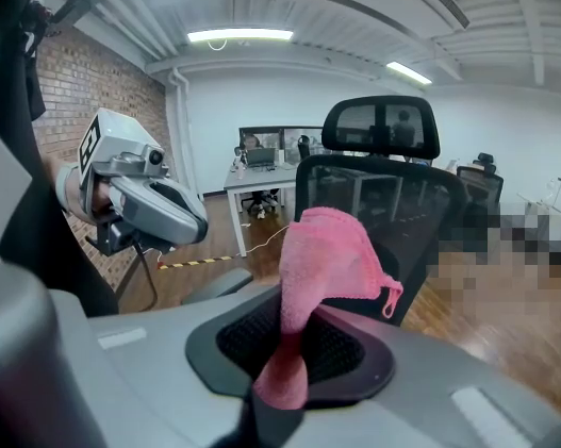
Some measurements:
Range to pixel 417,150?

30 centimetres

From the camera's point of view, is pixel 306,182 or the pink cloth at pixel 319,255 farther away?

Pixel 306,182

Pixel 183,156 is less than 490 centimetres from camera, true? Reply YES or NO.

YES

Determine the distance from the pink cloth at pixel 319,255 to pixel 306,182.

49 centimetres

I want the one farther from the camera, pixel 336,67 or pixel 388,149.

Pixel 336,67

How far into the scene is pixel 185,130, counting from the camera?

248 centimetres

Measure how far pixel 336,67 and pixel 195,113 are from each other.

275 centimetres

